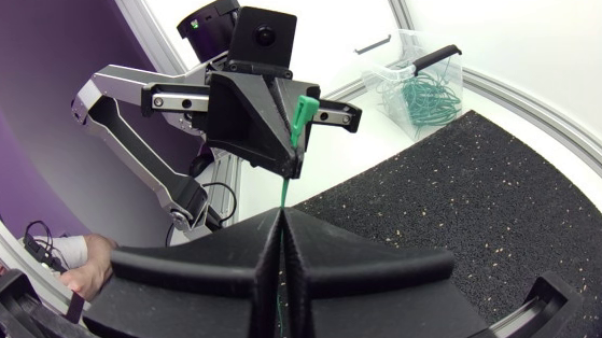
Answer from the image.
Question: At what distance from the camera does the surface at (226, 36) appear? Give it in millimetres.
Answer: 202 mm

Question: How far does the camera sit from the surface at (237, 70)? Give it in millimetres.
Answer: 157 mm

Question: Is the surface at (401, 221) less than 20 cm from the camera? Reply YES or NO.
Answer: NO

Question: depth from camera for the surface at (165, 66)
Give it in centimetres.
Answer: 59.5 cm

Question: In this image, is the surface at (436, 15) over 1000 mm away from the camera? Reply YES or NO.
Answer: NO

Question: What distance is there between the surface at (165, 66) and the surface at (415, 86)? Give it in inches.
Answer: 26.2 in

